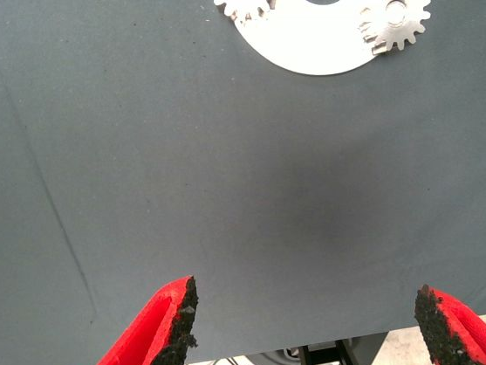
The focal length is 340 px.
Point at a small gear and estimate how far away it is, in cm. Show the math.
Location: (393, 21)
Opposite edges: (360, 27), (424, 27)
Span in the image = 424 − 360 = 64 px
Real span ≈ 4.5 cm
Depth = focal length × real span / span in the image = 340 × 4.5 / 64 = 23.9 cm
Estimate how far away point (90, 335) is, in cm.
31.9
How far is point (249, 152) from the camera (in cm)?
26.8
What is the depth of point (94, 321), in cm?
31.4
